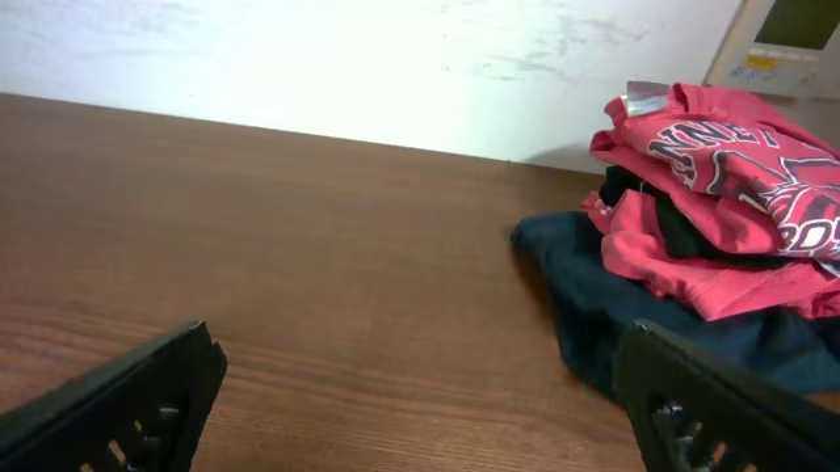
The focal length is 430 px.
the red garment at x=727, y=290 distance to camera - 278 mm
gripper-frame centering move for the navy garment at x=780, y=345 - 249 mm right, 118 mm down
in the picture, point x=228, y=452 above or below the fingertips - below
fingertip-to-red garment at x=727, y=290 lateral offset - 204 mm right
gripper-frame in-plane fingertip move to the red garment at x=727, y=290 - 204 mm right, 78 mm down
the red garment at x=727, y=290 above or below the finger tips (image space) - above
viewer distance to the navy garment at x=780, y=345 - 289 mm
